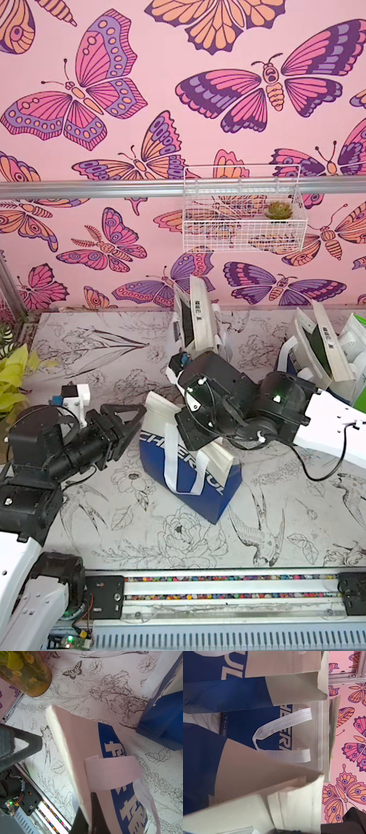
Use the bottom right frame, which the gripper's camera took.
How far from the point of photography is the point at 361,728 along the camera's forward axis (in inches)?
32.48

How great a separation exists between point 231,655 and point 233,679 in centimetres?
2.8

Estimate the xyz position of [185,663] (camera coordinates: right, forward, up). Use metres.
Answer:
(-0.116, 0.249, 0.097)

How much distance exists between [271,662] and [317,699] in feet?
0.246

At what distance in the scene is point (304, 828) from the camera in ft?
0.481

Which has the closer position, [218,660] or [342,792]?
[218,660]

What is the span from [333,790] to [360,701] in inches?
15.12

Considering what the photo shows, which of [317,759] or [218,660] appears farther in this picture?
[317,759]

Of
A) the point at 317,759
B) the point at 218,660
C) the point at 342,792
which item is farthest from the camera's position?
the point at 342,792

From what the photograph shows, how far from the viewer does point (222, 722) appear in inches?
19.77

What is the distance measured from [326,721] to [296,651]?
24.1 centimetres

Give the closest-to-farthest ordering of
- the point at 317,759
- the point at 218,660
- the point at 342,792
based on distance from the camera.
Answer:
the point at 218,660 < the point at 317,759 < the point at 342,792

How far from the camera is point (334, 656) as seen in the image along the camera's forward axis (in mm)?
754

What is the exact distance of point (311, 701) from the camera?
0.254 m

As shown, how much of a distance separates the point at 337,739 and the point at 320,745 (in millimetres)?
457

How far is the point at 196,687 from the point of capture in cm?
25.4

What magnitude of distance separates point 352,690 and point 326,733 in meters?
0.548

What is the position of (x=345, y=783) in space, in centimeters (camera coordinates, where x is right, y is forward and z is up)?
(29.2, 79.5, -15.6)

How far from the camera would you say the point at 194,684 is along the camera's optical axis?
247mm

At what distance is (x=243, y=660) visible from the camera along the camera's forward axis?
0.738 ft

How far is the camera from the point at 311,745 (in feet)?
1.416

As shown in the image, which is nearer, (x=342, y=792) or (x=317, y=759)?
(x=317, y=759)

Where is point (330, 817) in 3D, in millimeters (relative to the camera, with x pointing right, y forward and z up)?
(227, 784, -283)
